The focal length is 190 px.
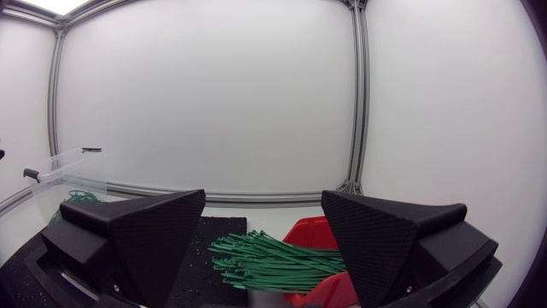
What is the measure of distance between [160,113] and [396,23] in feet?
2.524

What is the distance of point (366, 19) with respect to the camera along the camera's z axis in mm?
508

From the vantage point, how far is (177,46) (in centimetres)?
53.3

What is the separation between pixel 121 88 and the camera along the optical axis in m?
0.538

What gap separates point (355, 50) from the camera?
0.562 metres

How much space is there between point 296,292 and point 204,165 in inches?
19.17

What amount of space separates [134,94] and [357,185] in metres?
0.835

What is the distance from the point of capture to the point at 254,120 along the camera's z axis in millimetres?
599

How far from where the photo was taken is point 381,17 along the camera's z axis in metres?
0.421

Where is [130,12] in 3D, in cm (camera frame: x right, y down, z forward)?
(-52.2, -51.0, 48.0)

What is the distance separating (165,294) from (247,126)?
22.02 inches

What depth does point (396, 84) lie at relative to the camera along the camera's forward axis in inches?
16.61

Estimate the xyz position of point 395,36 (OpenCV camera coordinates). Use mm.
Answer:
(358, -298, 386)

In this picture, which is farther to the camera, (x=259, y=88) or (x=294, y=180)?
(x=294, y=180)

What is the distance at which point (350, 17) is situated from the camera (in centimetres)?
55.1

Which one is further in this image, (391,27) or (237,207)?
(237,207)

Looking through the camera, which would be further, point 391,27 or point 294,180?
point 294,180

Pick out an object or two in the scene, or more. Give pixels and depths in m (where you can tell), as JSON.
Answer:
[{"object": "ties", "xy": [272, 261]}, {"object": "box", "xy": [309, 233], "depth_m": 0.318}]
